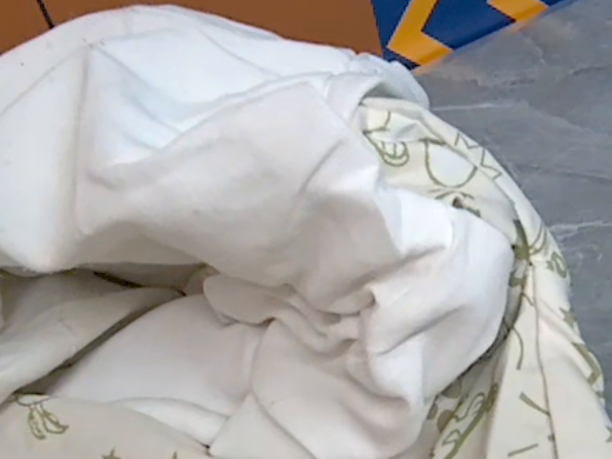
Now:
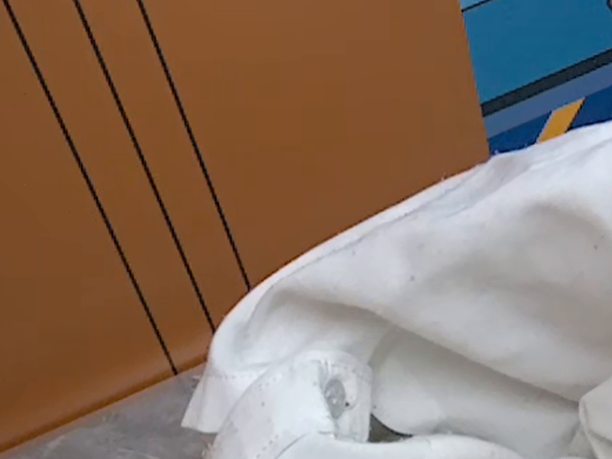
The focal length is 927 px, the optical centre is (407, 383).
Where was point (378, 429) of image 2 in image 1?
moved
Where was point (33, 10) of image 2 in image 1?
out of view
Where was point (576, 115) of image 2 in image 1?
out of view
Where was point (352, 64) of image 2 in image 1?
out of view
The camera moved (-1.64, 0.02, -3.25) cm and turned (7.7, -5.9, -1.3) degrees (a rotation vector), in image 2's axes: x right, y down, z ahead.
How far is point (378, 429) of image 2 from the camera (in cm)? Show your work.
Match in image 1: it moved, so can't triangulate
Depth by eye ~ 30.1 cm
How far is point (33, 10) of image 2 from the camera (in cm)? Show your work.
Match in image 1: out of view, so can't triangulate
Depth by eye ~ 55.0 cm
